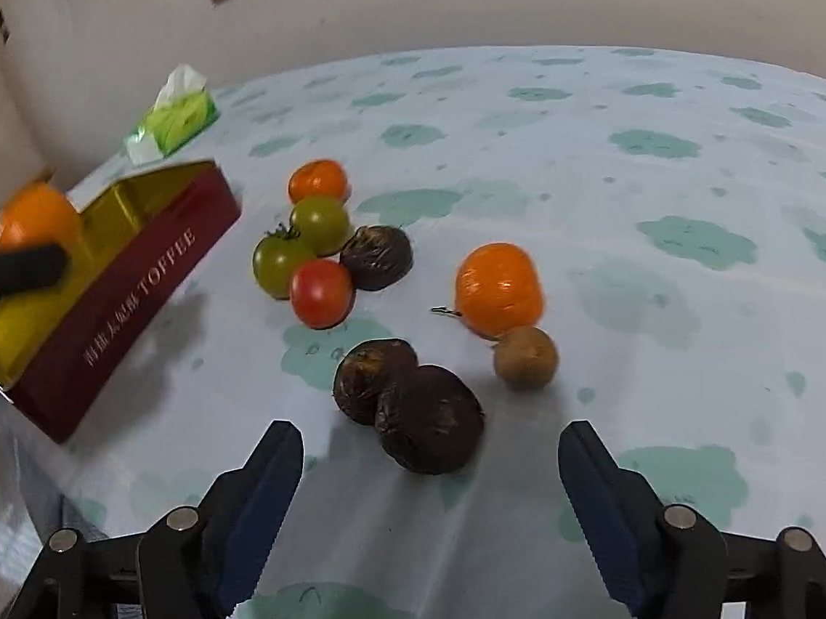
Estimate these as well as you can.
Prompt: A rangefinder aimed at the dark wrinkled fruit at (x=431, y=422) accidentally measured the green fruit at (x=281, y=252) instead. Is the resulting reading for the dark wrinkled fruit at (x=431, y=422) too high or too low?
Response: too high

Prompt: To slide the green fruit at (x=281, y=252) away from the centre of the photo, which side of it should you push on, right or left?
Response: right

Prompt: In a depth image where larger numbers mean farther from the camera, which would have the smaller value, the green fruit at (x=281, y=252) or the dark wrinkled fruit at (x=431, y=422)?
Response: the dark wrinkled fruit

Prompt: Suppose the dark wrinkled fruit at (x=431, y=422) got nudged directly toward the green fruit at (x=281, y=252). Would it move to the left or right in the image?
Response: left

